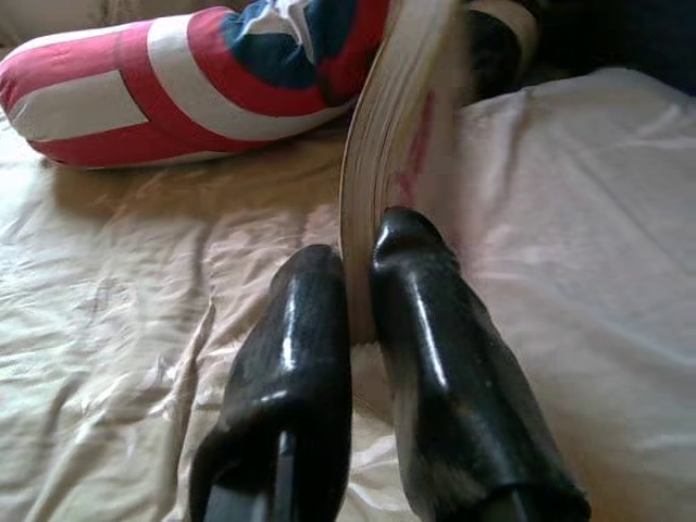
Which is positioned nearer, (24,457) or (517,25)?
(24,457)

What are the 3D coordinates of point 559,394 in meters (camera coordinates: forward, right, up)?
(0.304, 0.153, -0.095)

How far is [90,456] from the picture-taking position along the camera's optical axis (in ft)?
1.36

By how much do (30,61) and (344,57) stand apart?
0.46 metres

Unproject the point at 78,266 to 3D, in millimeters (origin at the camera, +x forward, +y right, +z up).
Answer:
(600, -362, -10)

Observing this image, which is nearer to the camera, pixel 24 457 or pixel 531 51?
pixel 24 457

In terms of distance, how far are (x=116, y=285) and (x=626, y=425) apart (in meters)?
0.56

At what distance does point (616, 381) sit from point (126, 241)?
0.60 metres

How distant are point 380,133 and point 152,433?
0.43 metres

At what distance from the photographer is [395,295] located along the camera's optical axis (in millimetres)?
71

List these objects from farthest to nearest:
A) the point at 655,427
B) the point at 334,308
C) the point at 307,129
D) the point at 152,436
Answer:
1. the point at 307,129
2. the point at 152,436
3. the point at 655,427
4. the point at 334,308

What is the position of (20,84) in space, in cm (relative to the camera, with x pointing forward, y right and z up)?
(64.1, -47.2, 25.8)

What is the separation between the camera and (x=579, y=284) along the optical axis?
0.35 metres

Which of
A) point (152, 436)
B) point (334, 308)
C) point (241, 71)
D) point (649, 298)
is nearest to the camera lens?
point (334, 308)

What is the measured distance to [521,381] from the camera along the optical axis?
0.07 m

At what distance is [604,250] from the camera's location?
37.3 centimetres

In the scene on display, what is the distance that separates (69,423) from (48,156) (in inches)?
18.47

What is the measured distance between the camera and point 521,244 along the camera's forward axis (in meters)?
0.40

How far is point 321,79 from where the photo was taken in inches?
24.81

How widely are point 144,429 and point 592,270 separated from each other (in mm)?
437

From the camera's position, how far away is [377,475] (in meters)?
0.37

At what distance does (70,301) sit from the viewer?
1.826ft

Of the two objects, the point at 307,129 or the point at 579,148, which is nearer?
the point at 579,148
